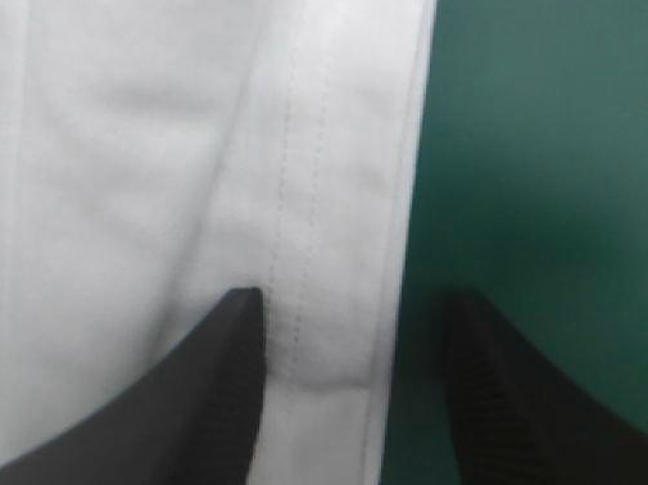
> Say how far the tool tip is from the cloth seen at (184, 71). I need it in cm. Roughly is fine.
6 centimetres
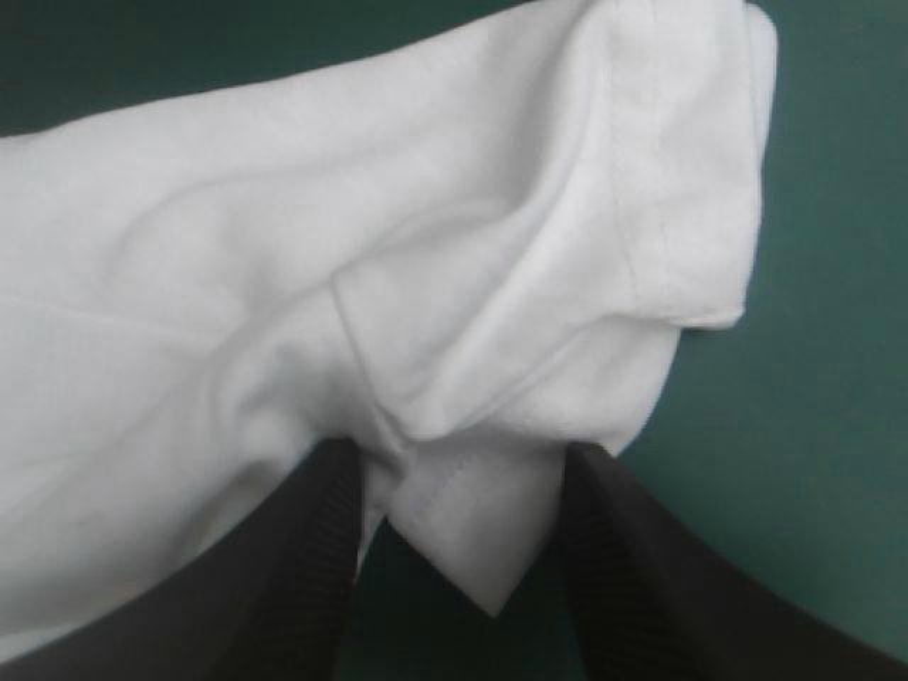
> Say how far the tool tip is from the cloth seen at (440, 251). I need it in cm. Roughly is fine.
4 centimetres
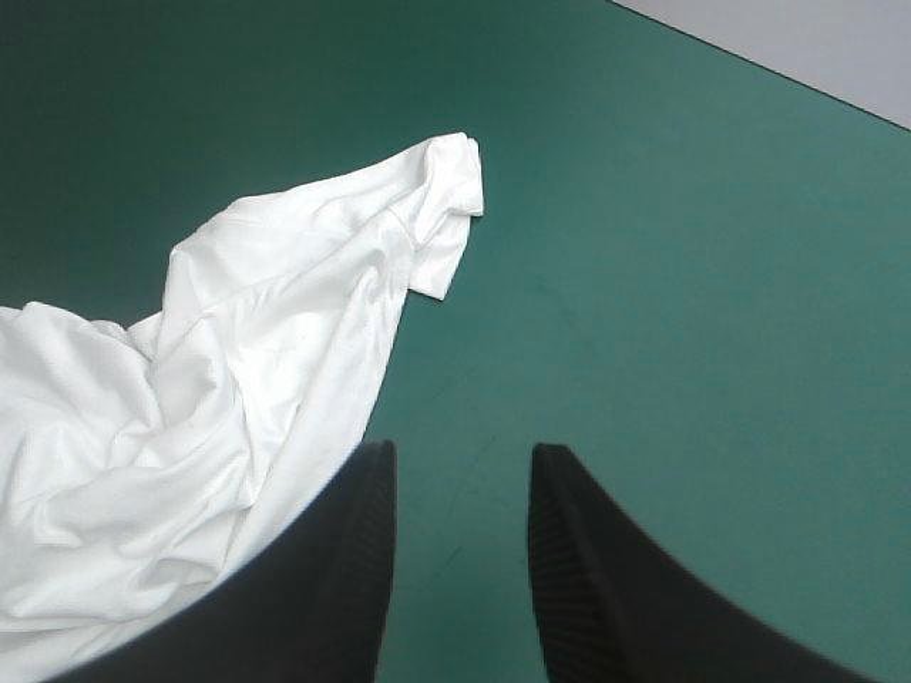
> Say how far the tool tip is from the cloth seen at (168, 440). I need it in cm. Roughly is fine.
30 centimetres
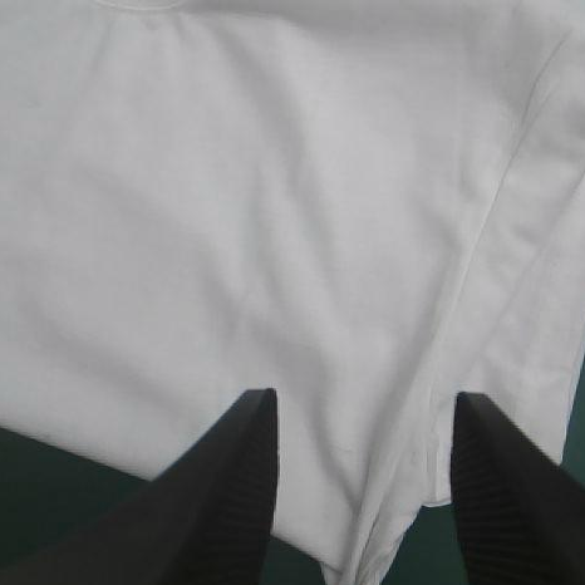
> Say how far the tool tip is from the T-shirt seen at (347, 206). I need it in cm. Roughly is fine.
20 centimetres
